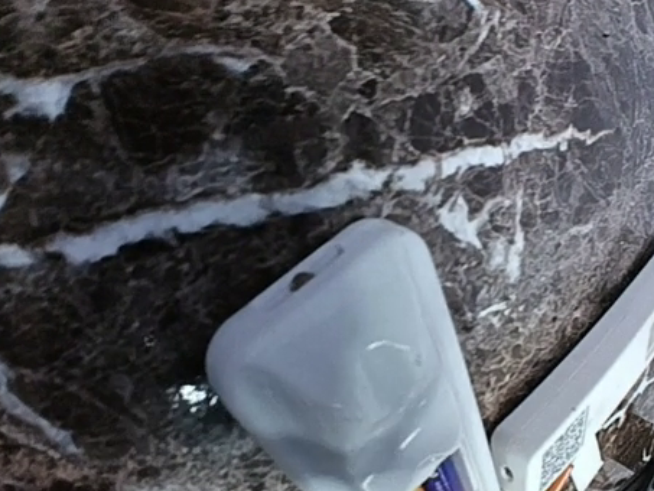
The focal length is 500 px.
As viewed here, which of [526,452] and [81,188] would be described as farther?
[526,452]

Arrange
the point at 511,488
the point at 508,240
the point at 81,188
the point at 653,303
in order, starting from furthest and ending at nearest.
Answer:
the point at 653,303 → the point at 511,488 → the point at 508,240 → the point at 81,188

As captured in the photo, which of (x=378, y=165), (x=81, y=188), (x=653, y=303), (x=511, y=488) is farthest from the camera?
(x=653, y=303)

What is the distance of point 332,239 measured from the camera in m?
0.094

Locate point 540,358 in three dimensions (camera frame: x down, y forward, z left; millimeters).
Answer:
(40, 166, -78)

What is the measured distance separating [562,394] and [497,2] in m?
0.130

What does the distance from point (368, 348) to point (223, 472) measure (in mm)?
46

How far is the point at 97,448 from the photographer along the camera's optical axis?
0.272ft

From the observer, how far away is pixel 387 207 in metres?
0.107

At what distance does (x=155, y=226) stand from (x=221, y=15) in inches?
1.48

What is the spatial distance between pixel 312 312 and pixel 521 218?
0.082 metres

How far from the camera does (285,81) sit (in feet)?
0.283

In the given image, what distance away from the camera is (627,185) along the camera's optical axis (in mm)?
174

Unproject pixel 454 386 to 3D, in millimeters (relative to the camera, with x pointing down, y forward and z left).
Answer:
(32, 109, -30)

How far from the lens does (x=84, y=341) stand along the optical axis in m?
0.077

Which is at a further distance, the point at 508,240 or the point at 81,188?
the point at 508,240

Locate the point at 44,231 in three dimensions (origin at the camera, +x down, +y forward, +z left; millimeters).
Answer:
(-3, 69, 45)

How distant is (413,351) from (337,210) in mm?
32

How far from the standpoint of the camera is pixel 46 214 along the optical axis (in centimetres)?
6.9

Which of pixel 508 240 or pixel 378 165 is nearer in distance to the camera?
pixel 378 165

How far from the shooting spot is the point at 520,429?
152 millimetres

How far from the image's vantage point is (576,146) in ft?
0.475

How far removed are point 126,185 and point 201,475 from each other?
0.212 ft
